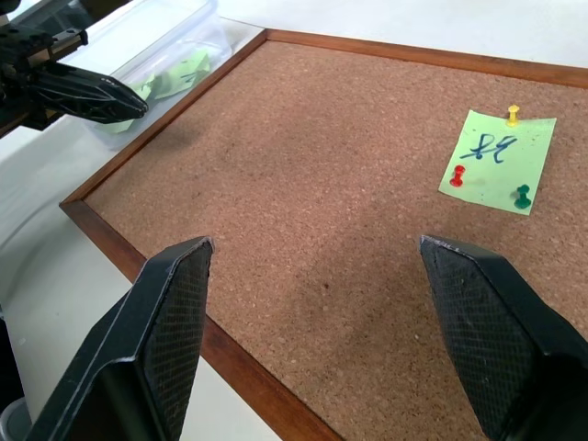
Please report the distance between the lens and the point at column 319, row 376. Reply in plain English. I'd say 17.6 cm.
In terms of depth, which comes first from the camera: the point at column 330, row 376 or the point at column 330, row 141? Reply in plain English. Closer: the point at column 330, row 376
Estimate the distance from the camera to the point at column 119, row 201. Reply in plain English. It's about 30.8 cm away.
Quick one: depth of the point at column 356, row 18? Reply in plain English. The depth is 38.0 cm.
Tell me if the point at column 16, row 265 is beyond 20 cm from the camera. Yes
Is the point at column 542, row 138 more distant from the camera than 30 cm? No
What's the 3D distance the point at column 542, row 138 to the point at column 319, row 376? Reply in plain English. 19.1 cm
